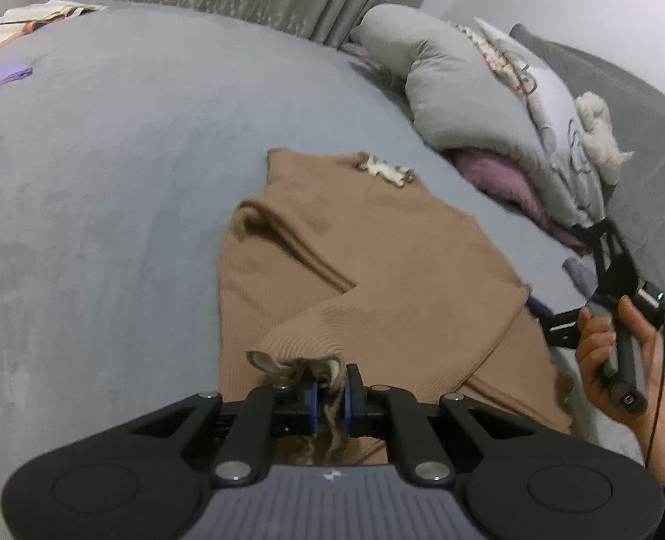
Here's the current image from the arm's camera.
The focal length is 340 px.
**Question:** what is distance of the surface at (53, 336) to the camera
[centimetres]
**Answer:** 13.5

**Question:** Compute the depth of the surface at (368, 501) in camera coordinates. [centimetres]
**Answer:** 5.0

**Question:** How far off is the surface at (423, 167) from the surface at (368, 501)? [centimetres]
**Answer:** 57.9

